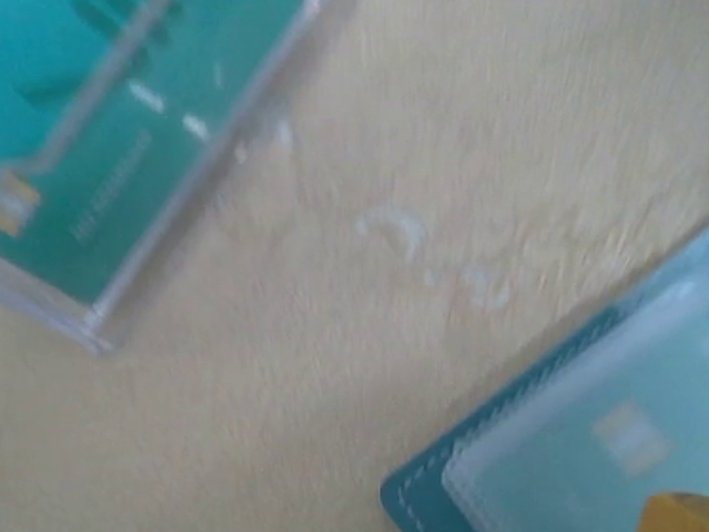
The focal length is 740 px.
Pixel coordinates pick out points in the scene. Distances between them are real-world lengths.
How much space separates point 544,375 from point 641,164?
4.7 centimetres

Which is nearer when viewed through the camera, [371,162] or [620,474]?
[620,474]

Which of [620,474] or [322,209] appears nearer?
[620,474]

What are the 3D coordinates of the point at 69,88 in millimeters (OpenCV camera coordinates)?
(-58, -36, 145)

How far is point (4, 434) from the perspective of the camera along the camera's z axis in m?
0.17

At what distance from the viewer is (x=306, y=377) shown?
158mm

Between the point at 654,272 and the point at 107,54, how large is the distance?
0.383 ft

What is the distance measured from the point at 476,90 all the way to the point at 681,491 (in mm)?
88

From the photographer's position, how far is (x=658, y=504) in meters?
0.10

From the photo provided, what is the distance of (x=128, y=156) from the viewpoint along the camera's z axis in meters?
0.15

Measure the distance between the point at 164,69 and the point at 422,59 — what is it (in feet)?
0.19

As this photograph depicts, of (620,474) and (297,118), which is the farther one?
(297,118)

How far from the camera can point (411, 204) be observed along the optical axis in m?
0.16

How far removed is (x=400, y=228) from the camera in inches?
6.39

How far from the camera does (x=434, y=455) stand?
0.490 ft

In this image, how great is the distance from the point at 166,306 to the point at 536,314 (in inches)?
3.15

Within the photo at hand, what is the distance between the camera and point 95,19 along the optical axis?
0.474ft

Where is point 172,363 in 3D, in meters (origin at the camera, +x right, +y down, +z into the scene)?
(-0.041, 0.022, 0.164)

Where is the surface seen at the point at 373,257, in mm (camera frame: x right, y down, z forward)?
(4, -2, 162)

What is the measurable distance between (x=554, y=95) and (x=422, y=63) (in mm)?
29

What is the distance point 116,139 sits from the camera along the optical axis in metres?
0.15
